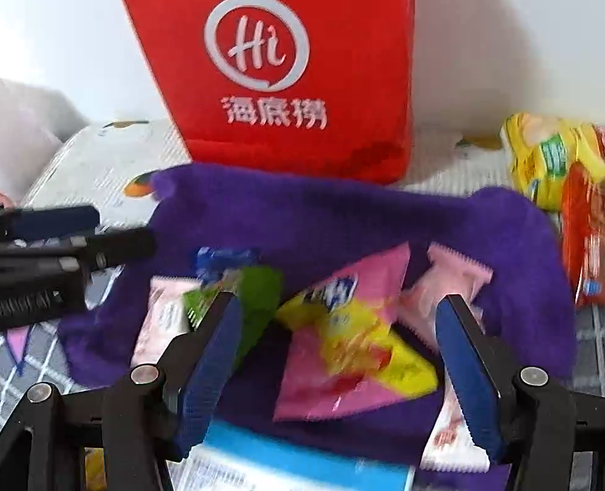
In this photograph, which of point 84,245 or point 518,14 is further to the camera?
point 518,14

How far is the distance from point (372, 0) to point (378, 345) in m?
0.21

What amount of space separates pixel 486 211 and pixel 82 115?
1.946ft

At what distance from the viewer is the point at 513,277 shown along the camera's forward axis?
0.25m

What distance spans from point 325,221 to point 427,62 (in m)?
0.20

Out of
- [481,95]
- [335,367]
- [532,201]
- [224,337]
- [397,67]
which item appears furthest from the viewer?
[481,95]

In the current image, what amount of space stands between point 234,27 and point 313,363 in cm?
23.8

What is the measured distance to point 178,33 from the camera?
0.838 feet

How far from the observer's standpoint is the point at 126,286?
0.29 metres

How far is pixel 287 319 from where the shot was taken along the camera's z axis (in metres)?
0.26

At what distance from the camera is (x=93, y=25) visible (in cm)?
38.5

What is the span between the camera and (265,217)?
0.34m

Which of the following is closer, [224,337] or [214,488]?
[224,337]

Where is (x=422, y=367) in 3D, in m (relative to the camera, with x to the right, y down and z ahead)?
(0.071, 0.076, 0.218)

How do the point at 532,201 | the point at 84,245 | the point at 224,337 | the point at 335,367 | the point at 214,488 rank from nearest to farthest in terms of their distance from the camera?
the point at 224,337, the point at 84,245, the point at 214,488, the point at 335,367, the point at 532,201

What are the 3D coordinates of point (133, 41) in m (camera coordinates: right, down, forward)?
(-0.220, -0.248, 0.397)

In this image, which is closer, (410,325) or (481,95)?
(410,325)

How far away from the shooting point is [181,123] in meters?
0.35

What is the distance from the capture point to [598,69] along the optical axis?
284mm

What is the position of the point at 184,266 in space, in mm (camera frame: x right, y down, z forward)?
(-102, 19, 319)

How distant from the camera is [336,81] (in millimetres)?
262

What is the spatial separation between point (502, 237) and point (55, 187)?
53.0cm

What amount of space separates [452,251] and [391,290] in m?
0.09
